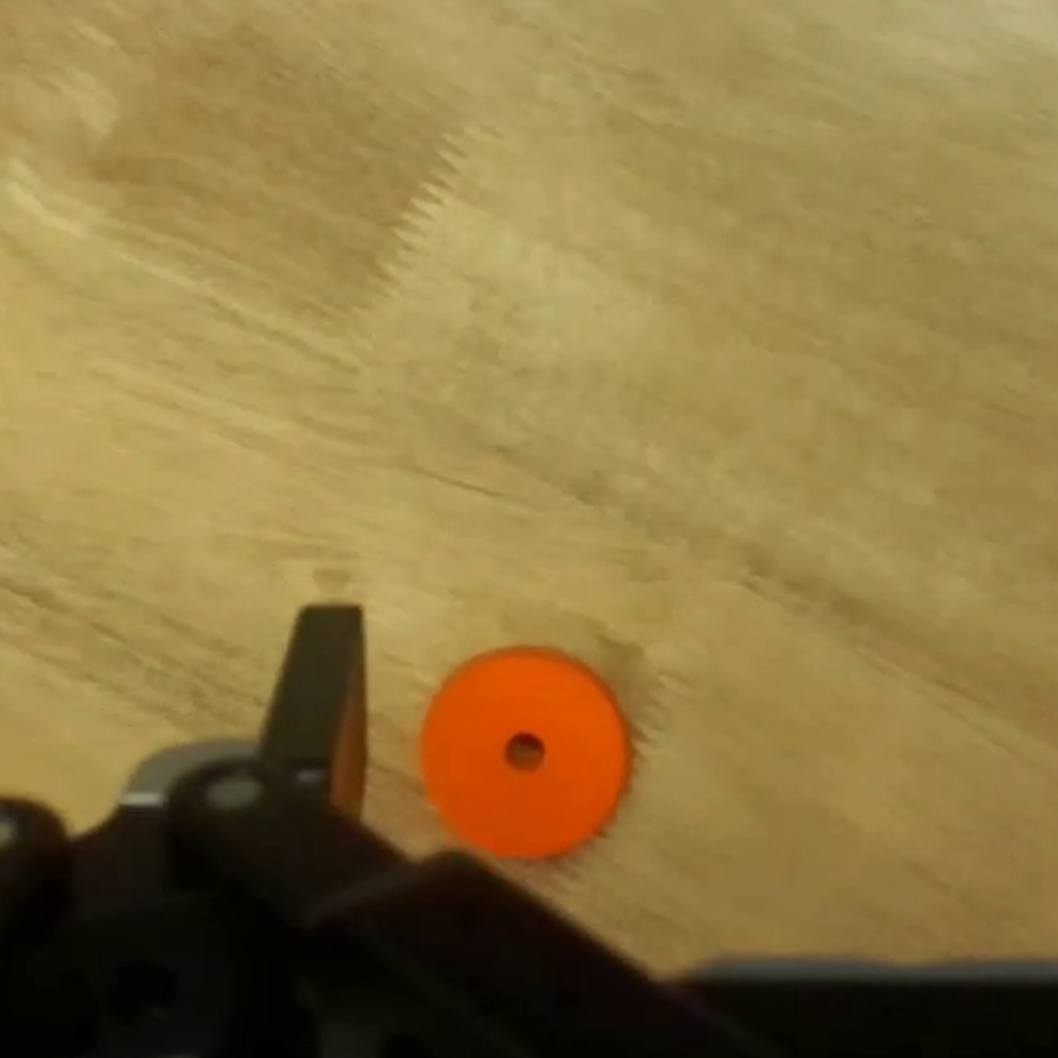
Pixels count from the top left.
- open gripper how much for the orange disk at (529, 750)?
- 0.037 m
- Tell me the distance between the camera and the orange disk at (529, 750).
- 0.250 m
